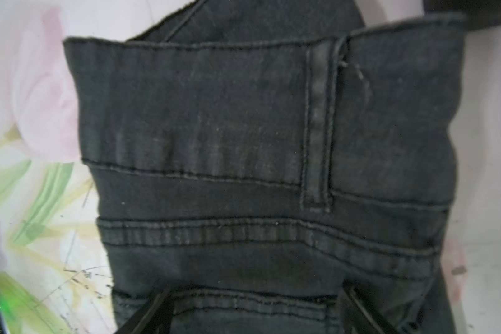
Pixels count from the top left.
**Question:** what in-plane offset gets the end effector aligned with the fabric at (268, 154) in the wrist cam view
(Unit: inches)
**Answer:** Right: 0.2 in and up: 2.2 in.

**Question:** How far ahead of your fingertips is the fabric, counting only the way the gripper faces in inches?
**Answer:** About 1.0 in.

